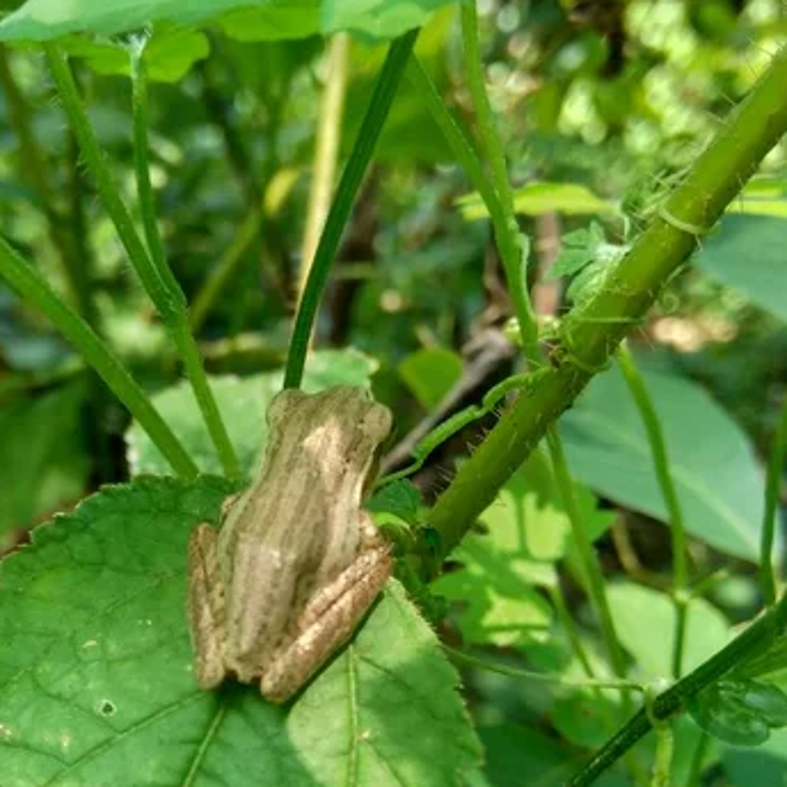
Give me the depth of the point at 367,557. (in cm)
22.2 cm
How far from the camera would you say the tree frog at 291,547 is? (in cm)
23.2 cm
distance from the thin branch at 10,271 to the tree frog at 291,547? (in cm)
4.8 cm
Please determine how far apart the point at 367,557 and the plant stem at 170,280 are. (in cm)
4.1 cm
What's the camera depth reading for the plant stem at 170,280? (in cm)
22.2 cm
